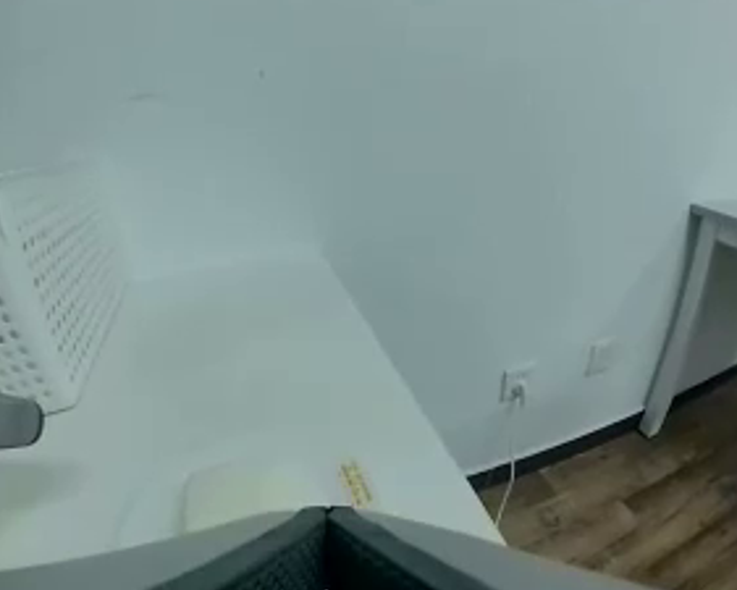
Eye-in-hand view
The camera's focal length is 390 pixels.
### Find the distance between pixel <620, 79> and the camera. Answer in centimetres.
67.0 centimetres

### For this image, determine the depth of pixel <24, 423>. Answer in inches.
5.3 inches

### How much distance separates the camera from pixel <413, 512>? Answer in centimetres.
21.5 centimetres

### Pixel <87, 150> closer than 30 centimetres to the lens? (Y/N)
N

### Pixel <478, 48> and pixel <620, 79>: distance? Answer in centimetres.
33.2 centimetres

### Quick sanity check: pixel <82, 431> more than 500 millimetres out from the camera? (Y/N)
N

